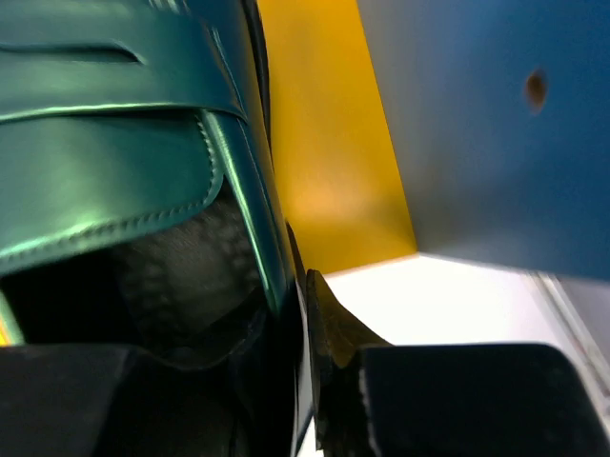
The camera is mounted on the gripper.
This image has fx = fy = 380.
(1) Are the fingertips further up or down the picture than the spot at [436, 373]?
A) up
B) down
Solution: A
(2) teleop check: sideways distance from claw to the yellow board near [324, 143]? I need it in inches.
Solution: Right 0.6 in.
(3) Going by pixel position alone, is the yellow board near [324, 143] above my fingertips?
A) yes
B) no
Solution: A
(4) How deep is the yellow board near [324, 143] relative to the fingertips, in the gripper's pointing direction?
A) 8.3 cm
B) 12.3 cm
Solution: A
